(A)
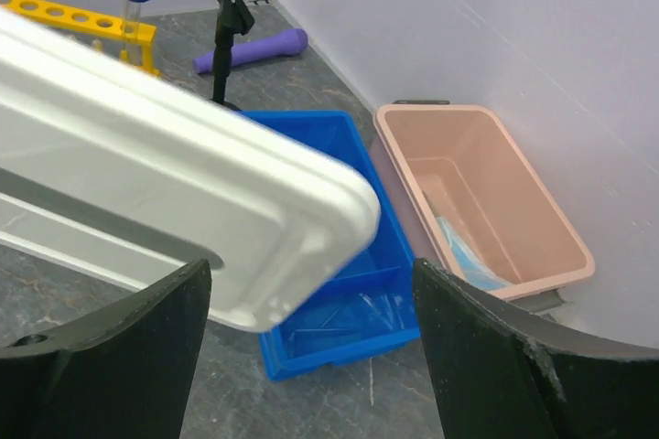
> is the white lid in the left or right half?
left
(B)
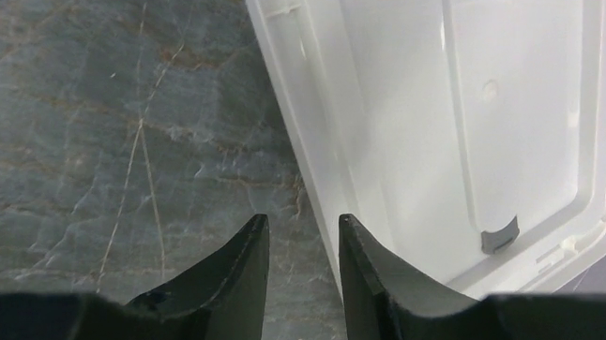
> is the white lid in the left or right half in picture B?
right
